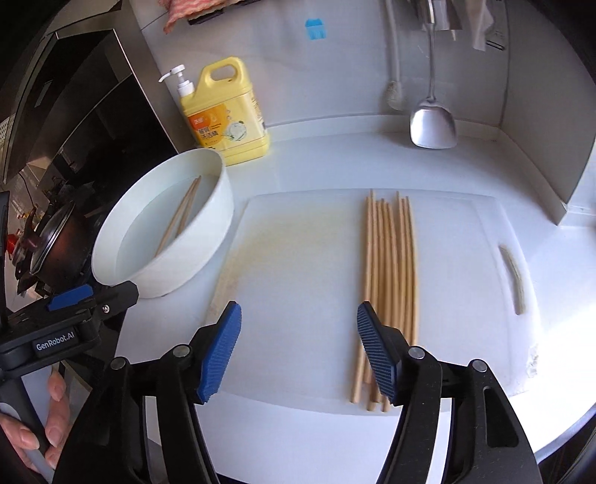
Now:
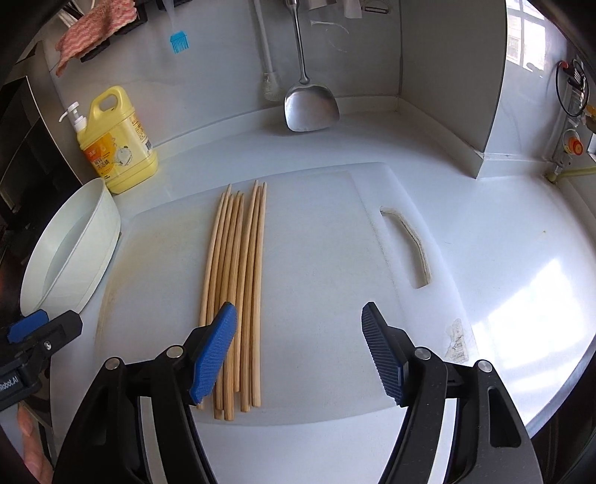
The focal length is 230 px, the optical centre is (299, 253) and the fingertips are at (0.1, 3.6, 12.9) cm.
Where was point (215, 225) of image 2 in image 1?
[369, 231]
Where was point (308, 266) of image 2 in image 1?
[452, 286]
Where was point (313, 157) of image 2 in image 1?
[439, 178]
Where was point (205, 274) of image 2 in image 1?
[366, 279]
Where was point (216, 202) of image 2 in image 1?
[361, 205]
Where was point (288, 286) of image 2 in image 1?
[438, 301]
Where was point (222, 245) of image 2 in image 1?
[379, 254]
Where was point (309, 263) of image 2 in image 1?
[452, 283]
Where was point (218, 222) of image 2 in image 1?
[370, 228]
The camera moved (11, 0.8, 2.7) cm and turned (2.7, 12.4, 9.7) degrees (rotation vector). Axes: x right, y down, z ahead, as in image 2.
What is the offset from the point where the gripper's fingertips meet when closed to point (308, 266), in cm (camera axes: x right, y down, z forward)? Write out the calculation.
Match in image 1: (452, 286)
Lens distortion: too large to triangulate
Depth ≈ 20.3 cm
Right of the camera = (x - centre x) · depth / focal length = (308 - 299) · 20.3 / 230 = 0.8 cm
Down from the camera = (y - centre y) · depth / focal length = (266 - 253) · 20.3 / 230 = 1.1 cm
From the fingertips = (right, down, depth) - fingertips = (0.8, 1.1, 20.3) - (0.1, 3.6, 12.9) = (0.7, -2.5, 7.4) cm
Would closing now pinch that exact spot? no
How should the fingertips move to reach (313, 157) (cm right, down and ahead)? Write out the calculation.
Match in image 1: (439, 178)
Lens distortion: too large to triangulate
Depth ≈ 32.0 cm
Right of the camera ≈ 2.0 cm
Down from the camera ≈ -14.3 cm
From the fingertips = (right, down, depth) - fingertips = (2.0, -14.3, 32.0) - (0.1, 3.6, 12.9) = (1.9, -17.9, 19.1) cm
Would closing now pinch that exact spot? no
